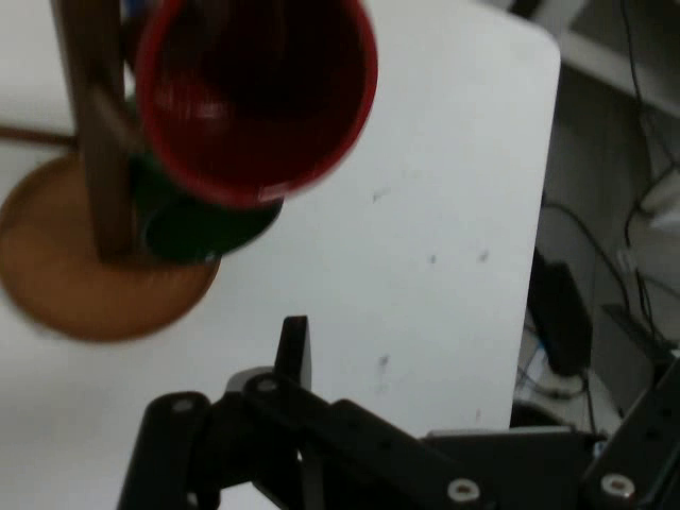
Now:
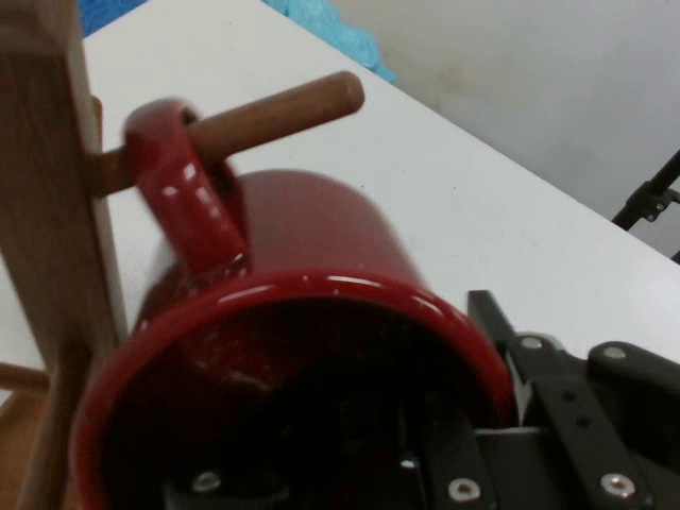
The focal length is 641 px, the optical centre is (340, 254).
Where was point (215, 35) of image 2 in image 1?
out of view
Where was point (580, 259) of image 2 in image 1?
[417, 29]
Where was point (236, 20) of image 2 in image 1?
out of view
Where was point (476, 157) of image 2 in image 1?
out of view
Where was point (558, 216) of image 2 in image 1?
out of view
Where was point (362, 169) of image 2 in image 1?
out of view
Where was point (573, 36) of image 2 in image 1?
out of view
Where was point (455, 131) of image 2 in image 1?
out of view
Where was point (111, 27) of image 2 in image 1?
out of view
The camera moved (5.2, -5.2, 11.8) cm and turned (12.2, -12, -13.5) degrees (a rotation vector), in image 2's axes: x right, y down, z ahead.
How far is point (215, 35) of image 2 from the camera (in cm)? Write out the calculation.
In image 1: out of view, so can't triangulate
Depth by eye ≈ 56.8 cm
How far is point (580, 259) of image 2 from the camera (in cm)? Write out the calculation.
In image 1: (417, 29)
Lens distortion: small
With the camera's turn undone = (417, 29) rotated by (-12.2, 12, 13.5) degrees = (587, 205)
Parallax in y = 205 − 259 = -54 px
Pixels from centre = 205 − 254 = -49 px
Depth = (focal length × move down − pixels from centre × move ahead) ÷ parallax = (641 × (-5.2) − (-49) × 11.8) ÷ (-54) = (-3333.2 − (-578.2)) ÷ (-54) = -2755 ÷ (-54) = 51.0 cm
